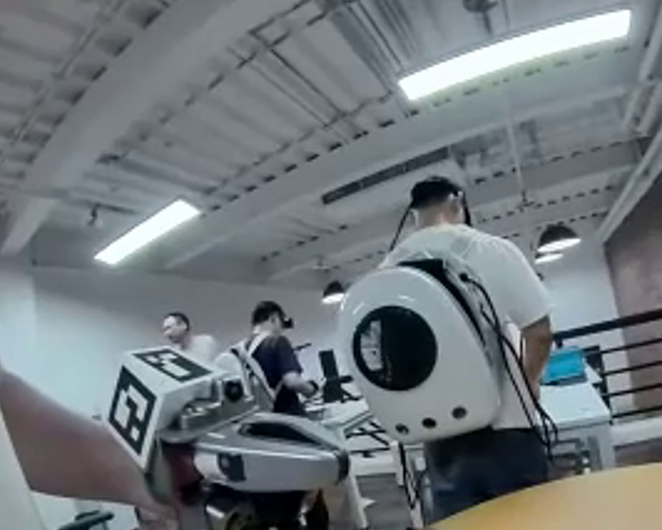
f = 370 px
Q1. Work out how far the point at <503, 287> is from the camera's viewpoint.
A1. 943 mm

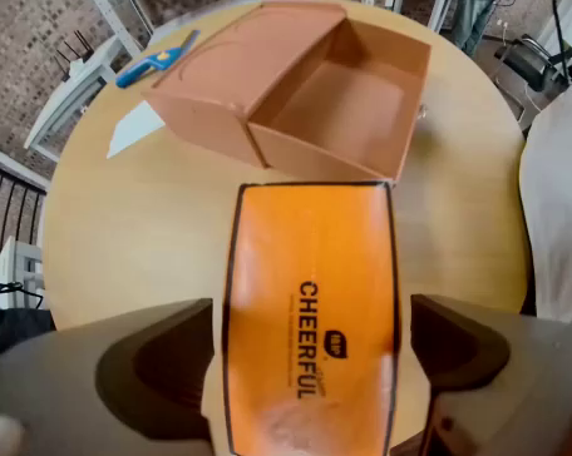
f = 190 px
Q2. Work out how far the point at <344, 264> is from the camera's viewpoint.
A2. 87 mm

